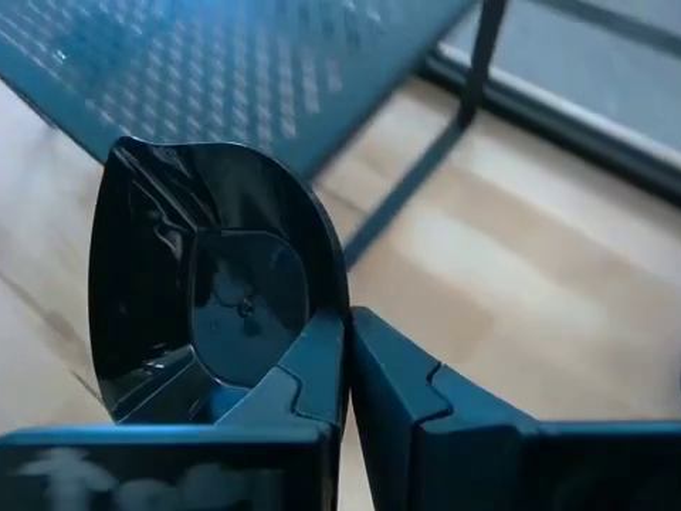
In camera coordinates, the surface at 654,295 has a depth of 32 cm.
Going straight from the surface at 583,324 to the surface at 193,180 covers 28 cm.
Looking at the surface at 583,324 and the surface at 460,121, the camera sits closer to the surface at 583,324.
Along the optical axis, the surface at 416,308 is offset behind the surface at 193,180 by 20 cm.
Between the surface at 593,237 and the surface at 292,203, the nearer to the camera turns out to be the surface at 292,203.
